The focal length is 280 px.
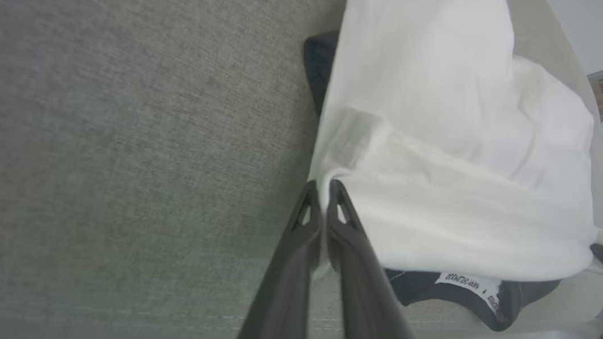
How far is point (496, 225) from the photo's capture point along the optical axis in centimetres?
20.2

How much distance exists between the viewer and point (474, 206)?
0.189m

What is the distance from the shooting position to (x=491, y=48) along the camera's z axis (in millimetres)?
210

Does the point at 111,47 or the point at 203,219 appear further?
the point at 203,219

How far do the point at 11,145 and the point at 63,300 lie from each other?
0.189 ft

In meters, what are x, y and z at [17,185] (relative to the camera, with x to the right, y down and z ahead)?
(-0.097, 0.005, 0.093)

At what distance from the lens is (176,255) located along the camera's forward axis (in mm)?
119

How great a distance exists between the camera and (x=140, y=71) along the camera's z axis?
0.347 feet

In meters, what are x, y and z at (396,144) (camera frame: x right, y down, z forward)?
(0.055, -0.015, 0.157)

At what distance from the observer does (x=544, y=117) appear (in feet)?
0.808

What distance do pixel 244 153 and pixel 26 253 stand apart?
0.086 m

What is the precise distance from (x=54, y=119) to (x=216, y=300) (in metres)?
0.097

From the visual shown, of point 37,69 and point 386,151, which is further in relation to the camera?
point 386,151

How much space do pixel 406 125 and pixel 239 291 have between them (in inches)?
5.21

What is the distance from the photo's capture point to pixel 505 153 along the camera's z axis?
0.684 ft

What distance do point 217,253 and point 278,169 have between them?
4.8 cm

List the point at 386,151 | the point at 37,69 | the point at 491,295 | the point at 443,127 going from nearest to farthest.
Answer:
the point at 37,69
the point at 386,151
the point at 443,127
the point at 491,295

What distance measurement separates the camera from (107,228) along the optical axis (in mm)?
107

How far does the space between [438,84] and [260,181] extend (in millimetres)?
137

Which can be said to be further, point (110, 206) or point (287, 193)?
point (287, 193)

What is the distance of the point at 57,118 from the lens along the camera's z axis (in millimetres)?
97

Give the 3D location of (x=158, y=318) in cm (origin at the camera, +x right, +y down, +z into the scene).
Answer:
(-6.0, 6.3, 11.7)

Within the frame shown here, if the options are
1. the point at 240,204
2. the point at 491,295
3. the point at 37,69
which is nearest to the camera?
the point at 37,69
